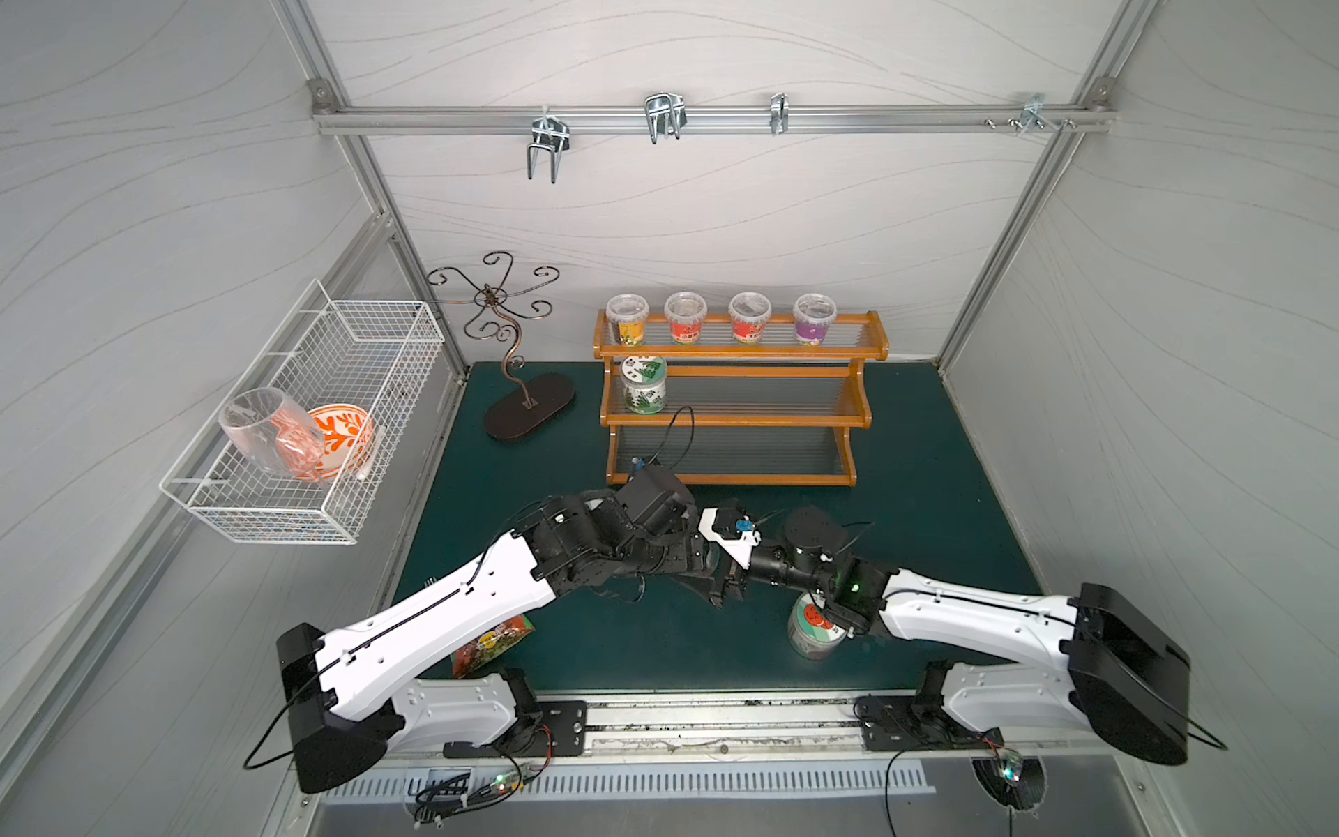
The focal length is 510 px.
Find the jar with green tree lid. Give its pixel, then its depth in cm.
(644, 376), 89.4 cm
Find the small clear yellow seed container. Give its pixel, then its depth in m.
(628, 312), 0.828 m
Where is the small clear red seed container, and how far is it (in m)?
(685, 312), 0.837 m
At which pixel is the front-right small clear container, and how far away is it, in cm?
(814, 312), 84.2 cm
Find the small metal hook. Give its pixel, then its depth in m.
(777, 118), 0.804 m
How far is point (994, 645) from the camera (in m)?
0.501
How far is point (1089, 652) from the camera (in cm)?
43.1
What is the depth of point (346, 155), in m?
0.861
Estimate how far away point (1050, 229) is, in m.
0.942
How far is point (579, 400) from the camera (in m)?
1.188
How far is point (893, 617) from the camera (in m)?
0.564
